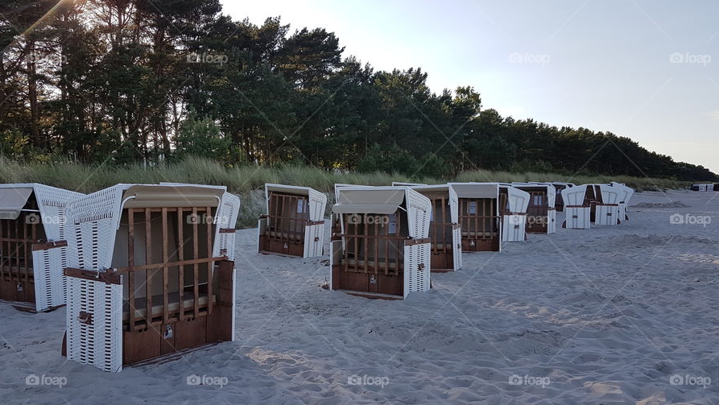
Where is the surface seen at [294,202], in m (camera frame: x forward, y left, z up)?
(12.34, 1.76, 0.00)

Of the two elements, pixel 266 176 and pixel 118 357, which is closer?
pixel 118 357

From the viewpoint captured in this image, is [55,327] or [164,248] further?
[55,327]

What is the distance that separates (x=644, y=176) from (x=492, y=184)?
7776cm

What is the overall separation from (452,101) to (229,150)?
39938mm

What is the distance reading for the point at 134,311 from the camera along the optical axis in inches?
184

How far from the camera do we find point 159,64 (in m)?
28.4

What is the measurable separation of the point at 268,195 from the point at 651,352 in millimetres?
9479

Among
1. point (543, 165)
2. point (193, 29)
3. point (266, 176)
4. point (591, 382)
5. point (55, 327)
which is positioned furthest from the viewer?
point (543, 165)

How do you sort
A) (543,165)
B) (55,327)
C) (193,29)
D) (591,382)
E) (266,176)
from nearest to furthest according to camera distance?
(591,382) < (55,327) < (266,176) < (193,29) < (543,165)

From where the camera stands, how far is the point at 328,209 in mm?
20737

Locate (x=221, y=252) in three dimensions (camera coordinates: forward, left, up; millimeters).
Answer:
(7284, 2199, -794)

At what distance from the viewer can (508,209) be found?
16.2 m

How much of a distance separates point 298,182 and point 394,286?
14.3 meters

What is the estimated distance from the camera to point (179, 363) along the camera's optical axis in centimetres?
486

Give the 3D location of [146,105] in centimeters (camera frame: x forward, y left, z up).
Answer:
(2564, 1203, 547)

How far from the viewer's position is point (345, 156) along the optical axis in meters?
41.2

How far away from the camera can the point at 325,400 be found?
412 cm

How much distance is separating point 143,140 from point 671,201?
41789mm

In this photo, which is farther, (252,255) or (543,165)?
(543,165)

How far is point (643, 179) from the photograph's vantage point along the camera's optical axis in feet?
210

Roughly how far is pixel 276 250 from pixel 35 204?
6.45 meters

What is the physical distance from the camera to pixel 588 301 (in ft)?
25.4
